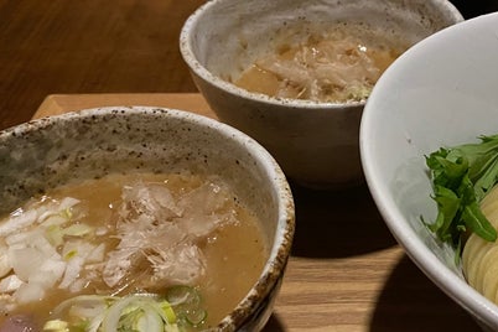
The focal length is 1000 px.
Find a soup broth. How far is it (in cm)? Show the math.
Position in the image: (321, 68)
Edge pixels: (233, 82), (403, 51)
Apparent size = √((403 - 233)² + (82 - 51)²) = 173 px
Physical size ≈ 9.7 cm
Depth = focal length · physical size / apparent size = 1000 · 9.7 / 173 = 56.1 cm
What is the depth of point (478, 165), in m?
0.445
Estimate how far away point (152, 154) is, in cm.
45.3
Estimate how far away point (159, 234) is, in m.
0.423
